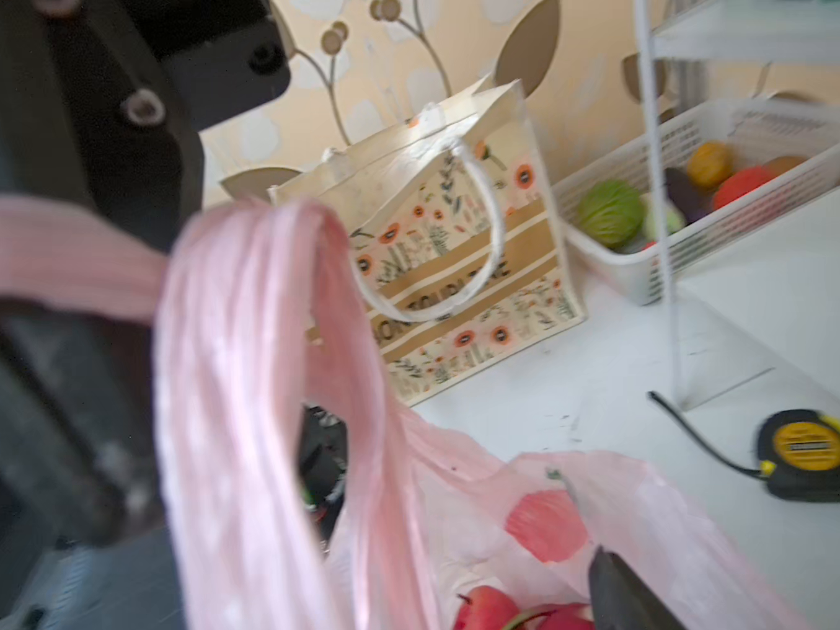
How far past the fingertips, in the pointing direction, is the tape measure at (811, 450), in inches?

7.8 inches

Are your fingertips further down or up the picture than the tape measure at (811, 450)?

down

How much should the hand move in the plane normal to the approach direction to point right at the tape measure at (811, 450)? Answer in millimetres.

298 millimetres right; 138 millimetres down

